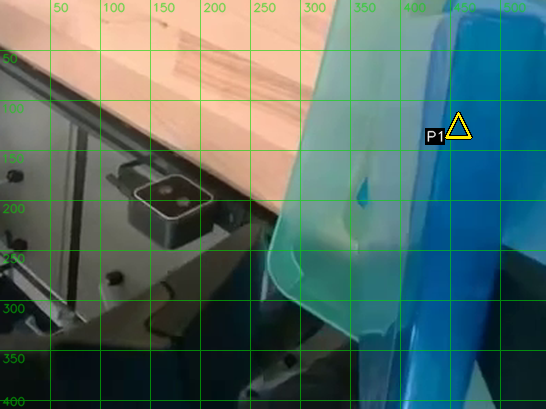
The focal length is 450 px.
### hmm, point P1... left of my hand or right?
right

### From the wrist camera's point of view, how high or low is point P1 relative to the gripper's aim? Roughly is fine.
up by 35 millimetres

